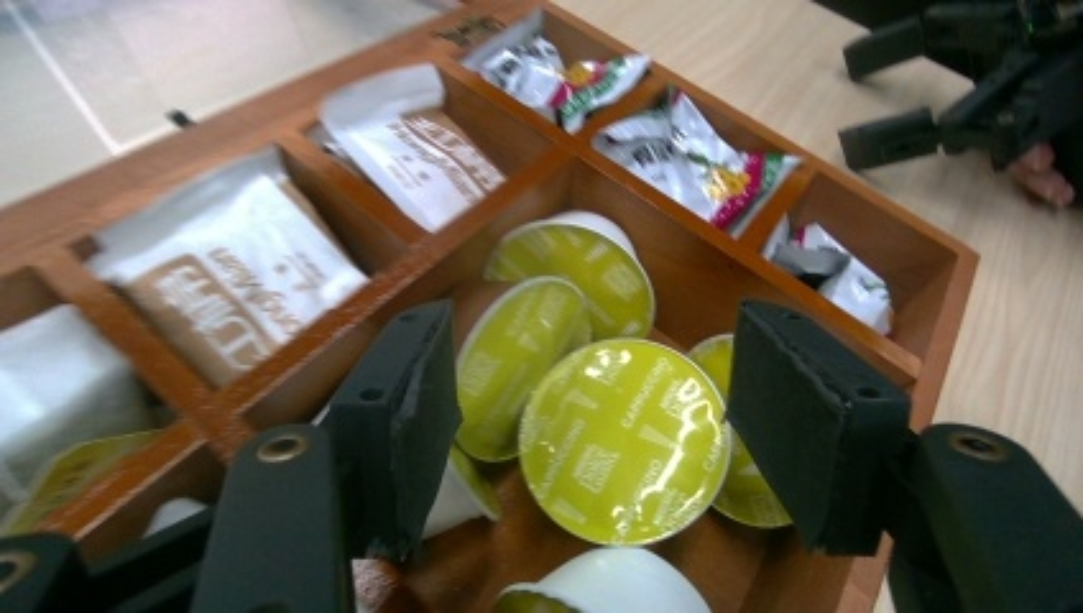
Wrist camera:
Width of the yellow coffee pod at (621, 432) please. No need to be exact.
5 cm
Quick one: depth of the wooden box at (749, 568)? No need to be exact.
16 cm
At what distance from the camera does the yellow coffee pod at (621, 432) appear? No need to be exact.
14 cm
